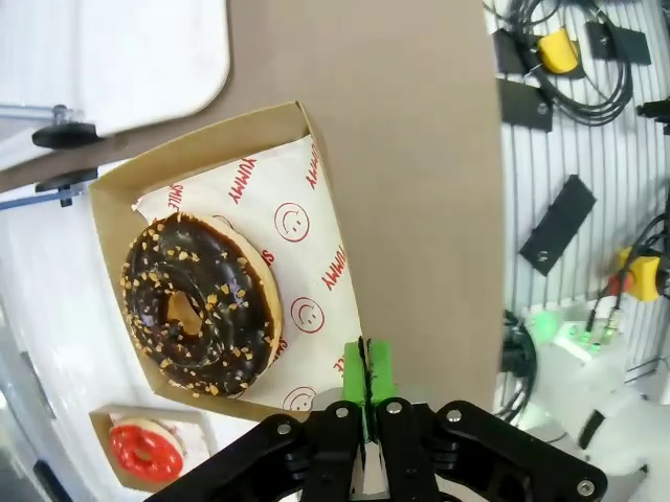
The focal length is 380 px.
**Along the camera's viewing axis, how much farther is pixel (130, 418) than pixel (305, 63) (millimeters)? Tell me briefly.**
Something like 51 millimeters.

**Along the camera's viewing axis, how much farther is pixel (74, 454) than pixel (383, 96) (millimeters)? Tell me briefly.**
Something like 68 millimeters.

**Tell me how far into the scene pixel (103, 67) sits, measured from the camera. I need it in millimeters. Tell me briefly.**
It's 278 millimeters away.

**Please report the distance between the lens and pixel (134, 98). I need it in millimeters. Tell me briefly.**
Looks like 286 millimeters.

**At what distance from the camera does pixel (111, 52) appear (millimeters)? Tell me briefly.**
Its depth is about 276 millimeters.

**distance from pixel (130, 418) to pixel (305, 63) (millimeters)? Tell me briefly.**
404 millimeters

